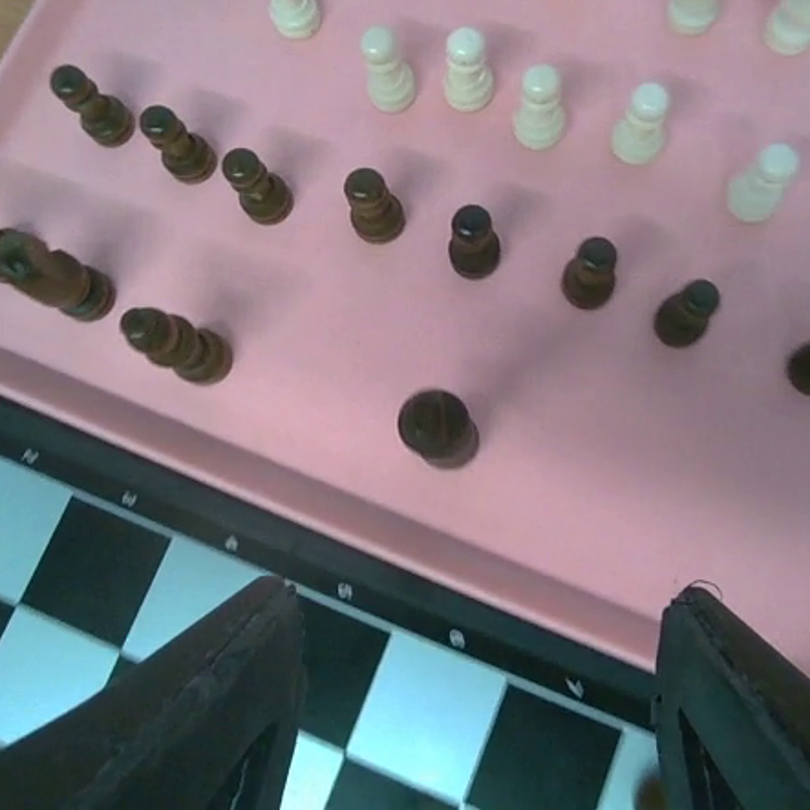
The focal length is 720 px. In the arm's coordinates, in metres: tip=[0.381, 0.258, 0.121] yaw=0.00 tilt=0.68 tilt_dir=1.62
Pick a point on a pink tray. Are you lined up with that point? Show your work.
Pink tray: at (642, 470)
Going straight down, the gripper lands at: (502, 580)
Offset right in the image: about 0.039 m
Offset up in the image: about 0.031 m
Image right, in the arm's axes = (cos(yaw), sin(yaw)) = (cos(0.00), sin(0.00)) = (1.000, 0.000)
Image up, in the arm's axes = (-sin(yaw), cos(yaw)) = (0.000, 1.000)
Move = offset right * image right + offset up * image up = 0.039 * (1.000, 0.000) + 0.031 * (0.000, 1.000) = (0.039, 0.031) m
Goal = tip + move = (0.381, 0.258) + (0.039, 0.031) = (0.420, 0.289) m
Distance to move = sqrt(0.039^2 + 0.031^2) = 0.050 m
Lined up (within 0.02 m)? 0.050 >= 0.02, so no
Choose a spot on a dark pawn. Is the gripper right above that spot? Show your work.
Dark pawn: at (105, 119)
Going straight down, the gripper lands at: (502, 580)
Offset right in the image: about -0.125 m
Offset up in the image: about 0.137 m
Image right, in the arm's axes = (cos(yaw), sin(yaw)) = (cos(0.00), sin(0.00)) = (1.000, 0.000)
Image up, in the arm's axes = (-sin(yaw), cos(yaw)) = (0.000, 1.000)
Move = offset right * image right + offset up * image up = -0.125 * (1.000, 0.000) + 0.137 * (0.000, 1.000) = (-0.125, 0.137) m
Goal = tip + move = (0.381, 0.258) + (-0.125, 0.137) = (0.256, 0.395) m
Distance to move = sqrt((-0.125)^2 + 0.137^2) = 0.185 m
Lined up (within 0.02 m)? 0.185 >= 0.02, so no
